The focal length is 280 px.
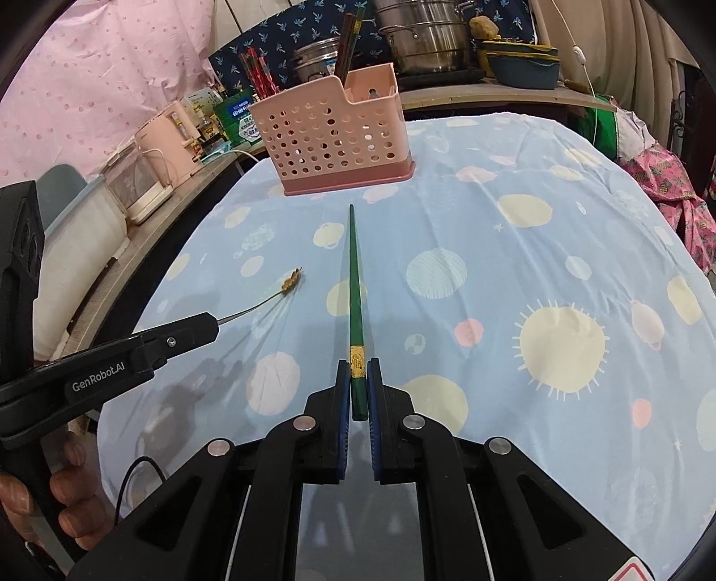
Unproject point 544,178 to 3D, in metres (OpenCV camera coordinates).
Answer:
(0.205, -0.135, 0.235)

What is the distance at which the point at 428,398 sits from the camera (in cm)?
14.5

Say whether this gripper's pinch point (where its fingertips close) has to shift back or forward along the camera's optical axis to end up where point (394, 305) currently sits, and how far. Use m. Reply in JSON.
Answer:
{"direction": "forward", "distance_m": 0.063}

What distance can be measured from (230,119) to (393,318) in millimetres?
807

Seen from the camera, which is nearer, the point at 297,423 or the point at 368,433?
the point at 297,423

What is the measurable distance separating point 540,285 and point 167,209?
662 millimetres

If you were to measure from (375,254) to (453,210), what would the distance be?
8.6 cm

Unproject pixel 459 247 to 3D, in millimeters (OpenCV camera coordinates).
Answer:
(79, -42, 207)

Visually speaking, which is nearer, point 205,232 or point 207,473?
point 207,473

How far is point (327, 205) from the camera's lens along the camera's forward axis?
1.010 feet

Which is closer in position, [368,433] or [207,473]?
[207,473]

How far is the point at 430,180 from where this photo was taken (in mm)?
282

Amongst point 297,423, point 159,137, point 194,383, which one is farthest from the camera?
point 159,137

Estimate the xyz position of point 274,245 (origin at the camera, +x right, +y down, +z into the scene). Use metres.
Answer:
(-0.094, -0.061, 0.291)

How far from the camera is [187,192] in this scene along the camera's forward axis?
49.6 centimetres

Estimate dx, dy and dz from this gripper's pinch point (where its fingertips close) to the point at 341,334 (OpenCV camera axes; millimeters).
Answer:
(-14, -13, 61)

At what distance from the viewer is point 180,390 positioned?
200 mm

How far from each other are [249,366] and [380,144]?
10.44 inches

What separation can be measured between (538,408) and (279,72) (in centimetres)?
143.5

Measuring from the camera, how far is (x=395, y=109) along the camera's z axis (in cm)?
24.9

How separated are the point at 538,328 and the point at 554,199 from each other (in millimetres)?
153

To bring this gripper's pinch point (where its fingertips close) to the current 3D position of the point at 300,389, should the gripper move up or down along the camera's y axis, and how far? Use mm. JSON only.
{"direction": "down", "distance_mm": 21}

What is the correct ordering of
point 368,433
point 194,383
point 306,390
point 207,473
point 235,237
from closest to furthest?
point 207,473 → point 368,433 → point 306,390 → point 194,383 → point 235,237

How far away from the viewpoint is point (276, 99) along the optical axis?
251 mm

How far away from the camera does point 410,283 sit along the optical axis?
0.20 metres

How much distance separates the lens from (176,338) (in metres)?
0.13

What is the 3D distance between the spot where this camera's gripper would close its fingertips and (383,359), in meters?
0.04
